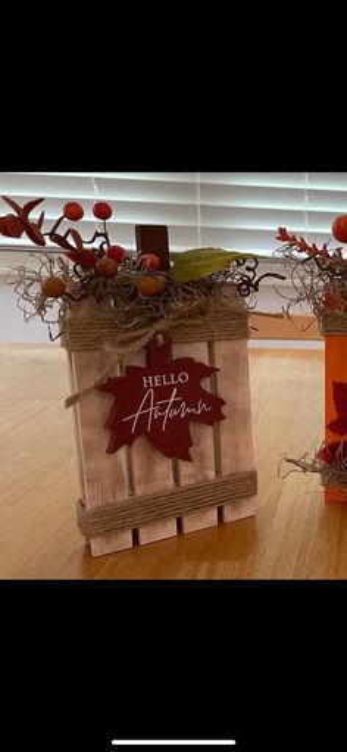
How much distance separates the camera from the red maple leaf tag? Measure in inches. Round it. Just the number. 29
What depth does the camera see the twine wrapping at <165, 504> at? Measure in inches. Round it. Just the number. 30
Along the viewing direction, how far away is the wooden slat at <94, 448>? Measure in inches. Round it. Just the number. 29
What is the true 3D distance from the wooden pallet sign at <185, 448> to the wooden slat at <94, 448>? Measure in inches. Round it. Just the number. 3
